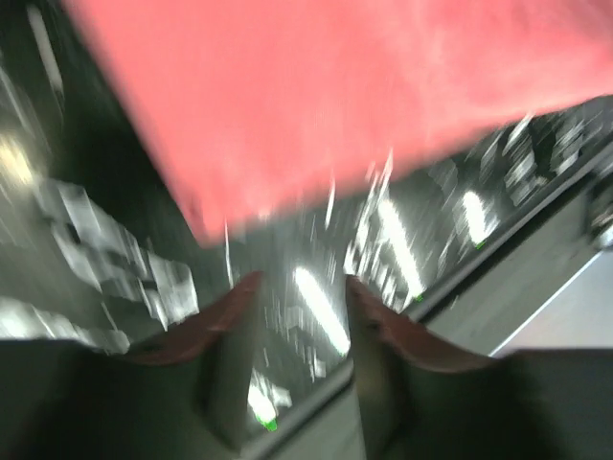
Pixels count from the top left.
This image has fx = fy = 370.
How big is the gap between the gripper tips and the pink cloth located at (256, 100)? Roughly is fine. Spell it out.

nine centimetres

